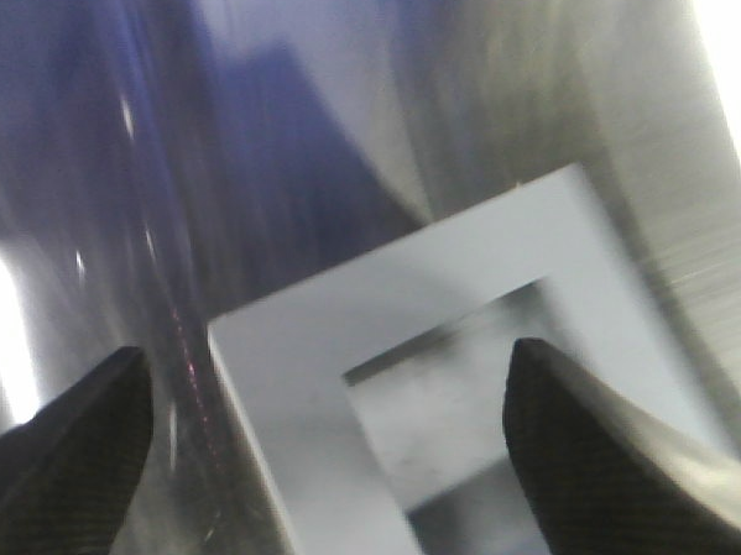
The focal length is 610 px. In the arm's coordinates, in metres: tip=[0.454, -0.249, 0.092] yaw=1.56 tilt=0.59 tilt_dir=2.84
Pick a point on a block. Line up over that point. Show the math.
Block: at (445, 368)
Going straight down, the gripper lands at: (334, 383)
Gap right in the picture ~ 0.031 m
Gap up in the picture ~ 0.001 m
Picture right, in the arm's axes = (cos(yaw), sin(yaw)) = (cos(1.56), sin(1.56)) = (0.011, 1.000)
Picture up, in the arm's axes = (-sin(yaw), cos(yaw)) = (-1.000, 0.011)
Move = gap right * picture right + gap up * picture up = 0.031 * (0.011, 1.000) + 0.001 * (-1.000, 0.011) = (-0.001, 0.031) m
New position = tip + move = (0.454, -0.249) + (-0.001, 0.031) = (0.453, -0.218) m
Distance to move = sqrt((-0.001)**2 + 0.031**2) = 0.031 m
Already lined up (within 0.02 m)? 0.031 >= 0.02, so no
